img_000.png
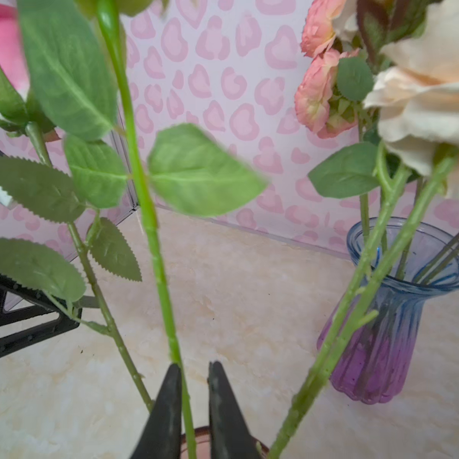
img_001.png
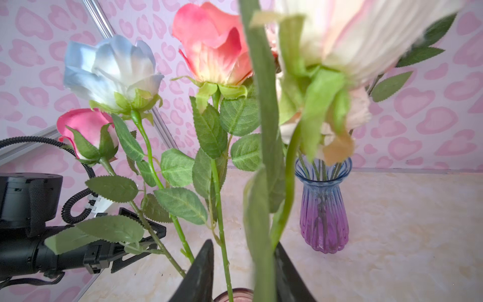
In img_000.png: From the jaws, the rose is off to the right as seen in the photo.
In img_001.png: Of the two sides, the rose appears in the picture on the left.
